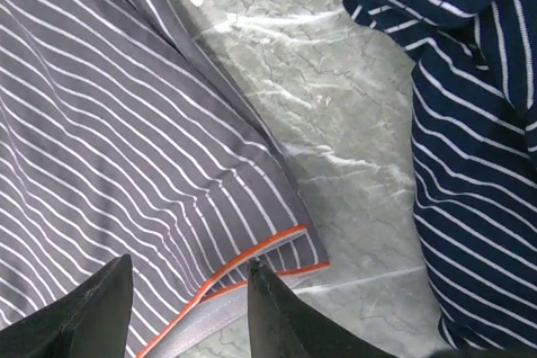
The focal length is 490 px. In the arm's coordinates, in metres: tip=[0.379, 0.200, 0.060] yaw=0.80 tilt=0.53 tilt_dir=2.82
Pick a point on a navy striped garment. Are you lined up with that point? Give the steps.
Navy striped garment: pixel (529, 20)
Going straight down, the gripper lands at: (213, 223)
Offset right in the image ≈ 0.082 m
Offset up in the image ≈ 0.072 m
Image right, in the arm's axes = (cos(yaw), sin(yaw)) = (cos(0.80), sin(0.80)) = (0.697, 0.717)
Image up, in the arm's axes = (-sin(yaw), cos(yaw)) = (-0.717, 0.697)
Move = offset right × image right + offset up × image up = 0.082 × (0.697, 0.717) + 0.072 × (-0.717, 0.697) = (0.006, 0.109) m
Target = tip + move = (0.379, 0.200) + (0.006, 0.109) = (0.385, 0.309) m
Distance to move = √(0.006² + 0.109²) = 0.109 m
Lined up (within 0.02 m)? 0.109 ≥ 0.02, so no
